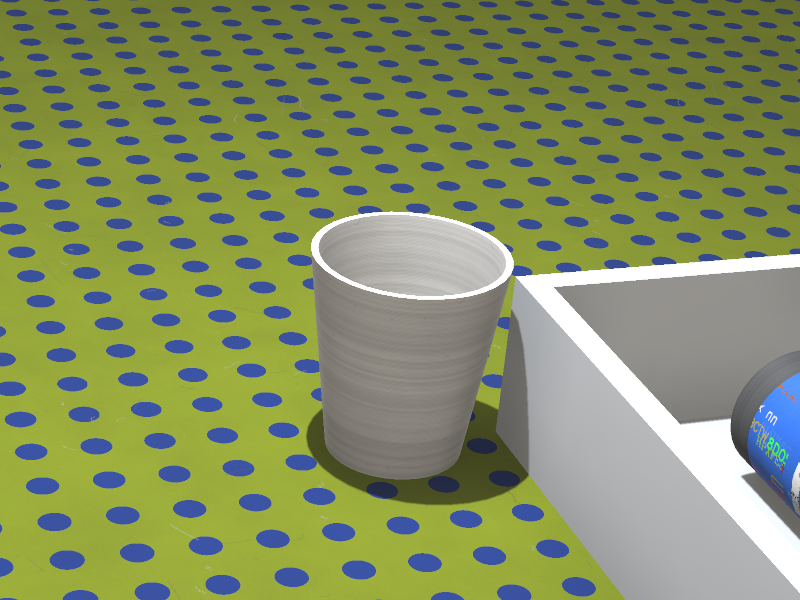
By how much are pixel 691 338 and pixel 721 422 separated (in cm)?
4.6

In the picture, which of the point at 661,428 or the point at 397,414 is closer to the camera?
the point at 661,428

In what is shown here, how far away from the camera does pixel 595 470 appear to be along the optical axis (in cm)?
82.2

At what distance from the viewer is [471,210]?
1125 millimetres

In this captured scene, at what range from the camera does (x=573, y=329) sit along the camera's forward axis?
2.757 feet

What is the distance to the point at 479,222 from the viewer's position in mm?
1112

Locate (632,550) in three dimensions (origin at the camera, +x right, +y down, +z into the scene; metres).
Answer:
(0.088, 0.095, 0.796)

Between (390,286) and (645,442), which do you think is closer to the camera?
(645,442)

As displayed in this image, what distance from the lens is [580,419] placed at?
0.83 meters

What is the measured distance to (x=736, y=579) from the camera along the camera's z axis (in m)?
0.72

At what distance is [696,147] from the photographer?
123.8cm

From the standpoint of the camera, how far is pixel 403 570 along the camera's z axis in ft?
2.66

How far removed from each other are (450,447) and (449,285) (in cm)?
7.1

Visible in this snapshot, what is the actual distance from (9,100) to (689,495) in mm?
590

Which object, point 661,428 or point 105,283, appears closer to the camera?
point 661,428

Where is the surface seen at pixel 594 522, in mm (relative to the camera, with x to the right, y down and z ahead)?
(76, 87, 826)

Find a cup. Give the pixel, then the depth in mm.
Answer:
(402, 343), 831 mm
